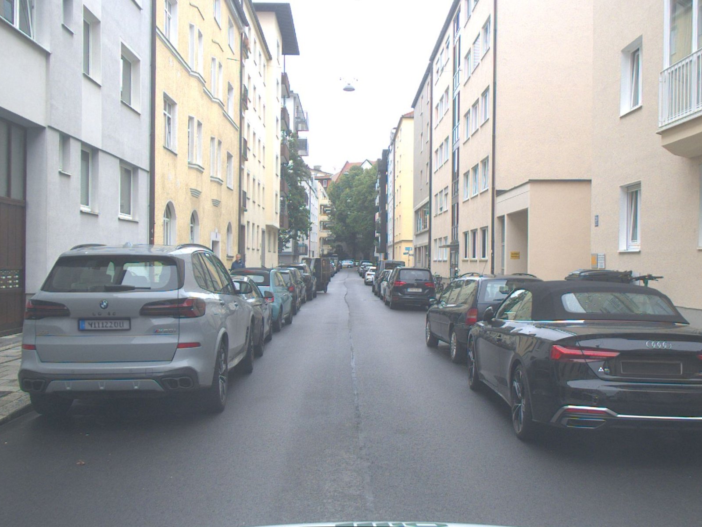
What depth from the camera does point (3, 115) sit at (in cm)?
1221

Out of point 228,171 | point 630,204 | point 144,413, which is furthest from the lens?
point 228,171

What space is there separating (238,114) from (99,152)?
2138 cm

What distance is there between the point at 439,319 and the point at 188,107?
51.5 ft

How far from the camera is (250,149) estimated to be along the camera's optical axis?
42473 mm

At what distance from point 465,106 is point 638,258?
21.9 metres

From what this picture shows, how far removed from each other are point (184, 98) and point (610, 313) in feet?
69.6

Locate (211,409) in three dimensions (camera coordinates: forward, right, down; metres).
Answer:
(7.14, -1.40, 1.40)

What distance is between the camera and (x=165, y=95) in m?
22.4

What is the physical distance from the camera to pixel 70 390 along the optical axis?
6661mm

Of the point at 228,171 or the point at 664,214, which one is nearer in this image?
the point at 664,214

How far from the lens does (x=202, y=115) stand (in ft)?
90.1

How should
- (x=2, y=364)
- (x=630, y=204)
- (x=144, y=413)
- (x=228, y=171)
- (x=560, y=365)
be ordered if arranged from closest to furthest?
1. (x=560, y=365)
2. (x=144, y=413)
3. (x=2, y=364)
4. (x=630, y=204)
5. (x=228, y=171)

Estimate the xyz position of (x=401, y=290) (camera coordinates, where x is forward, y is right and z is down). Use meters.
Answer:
(27.38, 1.94, 0.99)

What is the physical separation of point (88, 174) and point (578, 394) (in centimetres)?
1339

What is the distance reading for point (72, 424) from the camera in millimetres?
6894

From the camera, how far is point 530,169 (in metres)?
27.4

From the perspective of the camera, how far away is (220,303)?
762 centimetres

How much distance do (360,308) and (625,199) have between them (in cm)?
1314

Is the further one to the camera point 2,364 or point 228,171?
point 228,171

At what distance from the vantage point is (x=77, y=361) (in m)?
6.81

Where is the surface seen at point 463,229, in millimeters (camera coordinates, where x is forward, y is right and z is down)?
(35196, 5608, -1606)

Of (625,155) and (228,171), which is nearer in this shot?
(625,155)
